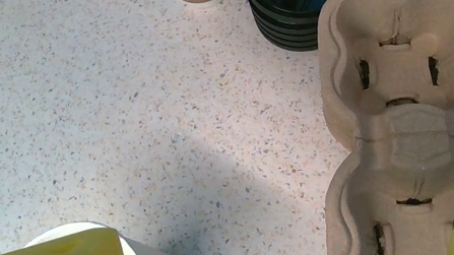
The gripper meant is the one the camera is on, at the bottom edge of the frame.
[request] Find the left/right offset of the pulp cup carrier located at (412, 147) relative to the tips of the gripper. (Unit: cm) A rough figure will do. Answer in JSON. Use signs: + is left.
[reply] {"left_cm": -7}
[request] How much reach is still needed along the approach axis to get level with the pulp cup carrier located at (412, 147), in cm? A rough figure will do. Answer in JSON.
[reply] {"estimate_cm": 11}
